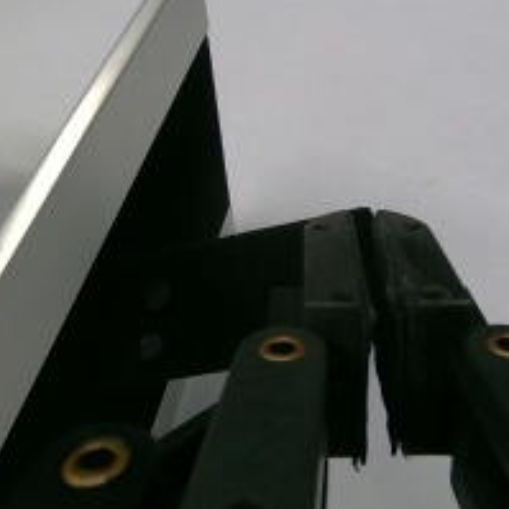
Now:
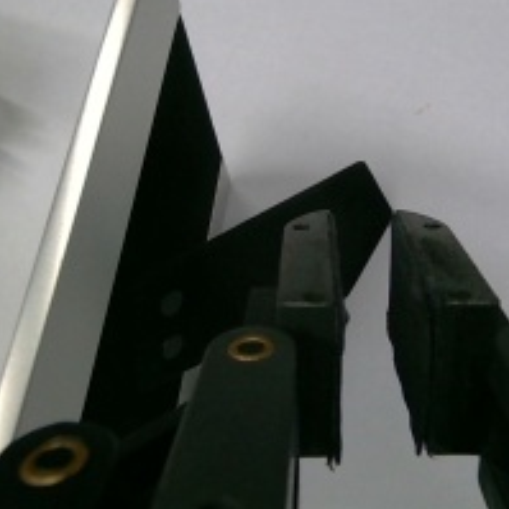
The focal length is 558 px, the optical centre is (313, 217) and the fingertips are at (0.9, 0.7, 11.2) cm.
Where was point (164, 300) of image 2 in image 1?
[149, 292]
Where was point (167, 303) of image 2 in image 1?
[152, 295]
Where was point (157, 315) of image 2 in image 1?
[141, 308]
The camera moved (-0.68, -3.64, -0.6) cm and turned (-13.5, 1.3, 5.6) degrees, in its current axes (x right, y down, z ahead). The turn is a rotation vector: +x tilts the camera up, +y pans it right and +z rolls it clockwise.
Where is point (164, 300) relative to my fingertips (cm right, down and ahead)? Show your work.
Match in image 1: (149, 292)
Lens distortion: small
Without the rotation = (149, 292) rotated by (13.5, -1.3, -5.6) degrees = (138, 176)
Parallax in y = 176 - 300 = -124 px
Pixels from centre = 176 - 217 = -41 px
Depth = (focal length * move down - pixels from centre * move ahead) / parallax = (558 * (-3.64) - (-41) * (-0.6)) / (-124) = (-2031.12 - 24.6) / (-124) = -2055.72 / (-124) = 16.6 cm
Right of the camera = (x - centre x) * depth / focal length = (164 - 313) * 16.6 / 558 = -4.4 cm
Down from the camera = (y - centre y) * depth / focal length = (300 - 217) * 16.6 / 558 = 2.5 cm
From the fingertips = (right, down, depth) - fingertips = (-4.4, 2.5, 16.6) - (0.9, 0.7, 11.2) = (-5.3, 1.8, 5.4) cm
Between the fingers? no
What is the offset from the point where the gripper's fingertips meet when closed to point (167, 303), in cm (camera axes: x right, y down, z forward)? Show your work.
Match in image 1: (152, 295)
Lens distortion: small
Without the rotation = (152, 295) rotated by (13.5, -1.3, -5.6) degrees = (142, 179)
Parallax in y = 179 - 303 = -124 px
Pixels from centre = 179 - 217 = -38 px
Depth = (focal length * move down - pixels from centre * move ahead) / parallax = (558 * (-3.64) - (-38) * (-0.6)) / (-124) = (-2031.12 - 22.8) / (-124) = -2053.92 / (-124) = 16.6 cm
Right of the camera = (x - centre x) * depth / focal length = (167 - 313) * 16.6 / 558 = -4.3 cm
Down from the camera = (y - centre y) * depth / focal length = (303 - 217) * 16.6 / 558 = 2.6 cm
From the fingertips = (right, down, depth) - fingertips = (-4.3, 2.6, 16.6) - (0.9, 0.7, 11.2) = (-5.2, 1.9, 5.4) cm
Between the fingers? no
